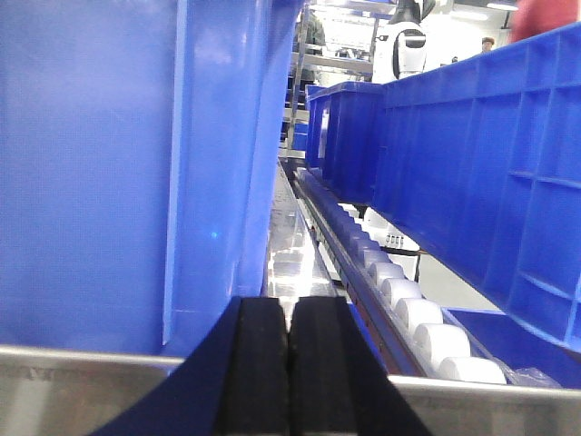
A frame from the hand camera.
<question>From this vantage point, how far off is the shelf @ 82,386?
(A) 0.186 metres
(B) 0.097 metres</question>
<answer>(A) 0.186 metres</answer>
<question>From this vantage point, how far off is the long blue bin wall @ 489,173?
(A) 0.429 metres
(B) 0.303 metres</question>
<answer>(B) 0.303 metres</answer>
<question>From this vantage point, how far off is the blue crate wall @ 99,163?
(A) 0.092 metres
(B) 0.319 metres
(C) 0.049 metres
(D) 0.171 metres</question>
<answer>(D) 0.171 metres</answer>
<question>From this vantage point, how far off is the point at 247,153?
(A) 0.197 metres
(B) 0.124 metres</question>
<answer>(A) 0.197 metres</answer>
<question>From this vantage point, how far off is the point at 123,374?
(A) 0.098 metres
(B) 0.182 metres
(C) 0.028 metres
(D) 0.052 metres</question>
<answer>(B) 0.182 metres</answer>
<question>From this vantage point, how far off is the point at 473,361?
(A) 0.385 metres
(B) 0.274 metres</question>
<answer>(B) 0.274 metres</answer>
